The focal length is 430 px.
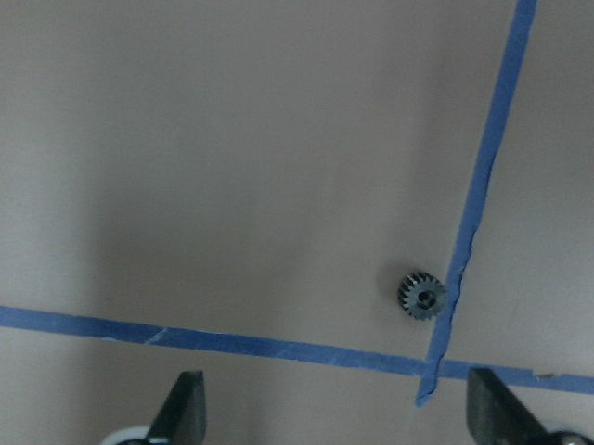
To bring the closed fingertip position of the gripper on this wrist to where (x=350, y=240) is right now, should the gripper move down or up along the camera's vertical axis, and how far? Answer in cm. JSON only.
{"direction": "up", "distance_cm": 5.0}

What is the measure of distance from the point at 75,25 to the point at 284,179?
0.11 metres

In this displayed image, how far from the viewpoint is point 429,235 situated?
0.695 feet

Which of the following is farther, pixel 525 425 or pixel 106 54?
pixel 106 54

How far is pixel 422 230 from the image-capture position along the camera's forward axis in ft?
0.69

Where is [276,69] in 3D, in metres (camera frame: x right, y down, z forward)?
(-0.010, -0.069, 0.193)

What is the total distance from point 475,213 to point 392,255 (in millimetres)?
46

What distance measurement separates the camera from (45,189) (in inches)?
7.63

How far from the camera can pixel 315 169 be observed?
202 mm

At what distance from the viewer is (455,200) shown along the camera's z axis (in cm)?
21.0

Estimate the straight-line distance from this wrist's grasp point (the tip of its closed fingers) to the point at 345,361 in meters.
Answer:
0.06

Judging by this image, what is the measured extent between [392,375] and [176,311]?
114 millimetres

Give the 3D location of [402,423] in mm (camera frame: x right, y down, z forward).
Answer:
(54, 105, 227)

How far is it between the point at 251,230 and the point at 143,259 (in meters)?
0.05

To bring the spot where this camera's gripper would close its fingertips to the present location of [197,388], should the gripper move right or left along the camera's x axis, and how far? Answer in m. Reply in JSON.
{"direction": "left", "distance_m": 0.045}

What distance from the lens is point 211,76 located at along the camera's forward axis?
0.19 metres

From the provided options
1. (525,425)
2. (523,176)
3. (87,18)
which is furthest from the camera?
(523,176)

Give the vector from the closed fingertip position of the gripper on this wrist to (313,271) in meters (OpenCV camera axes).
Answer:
(-0.006, -0.035, 0.050)

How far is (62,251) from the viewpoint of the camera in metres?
0.20

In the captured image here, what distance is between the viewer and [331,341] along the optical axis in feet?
0.71

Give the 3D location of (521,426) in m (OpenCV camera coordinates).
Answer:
(0.057, 0.052, 0.110)

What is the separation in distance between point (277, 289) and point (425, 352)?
0.275 ft

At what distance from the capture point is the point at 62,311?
0.667 feet

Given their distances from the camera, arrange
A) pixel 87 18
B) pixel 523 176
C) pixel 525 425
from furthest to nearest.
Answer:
pixel 523 176
pixel 87 18
pixel 525 425

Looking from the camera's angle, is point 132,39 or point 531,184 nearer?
point 132,39

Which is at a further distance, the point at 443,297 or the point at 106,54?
the point at 443,297

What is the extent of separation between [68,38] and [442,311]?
0.704 feet
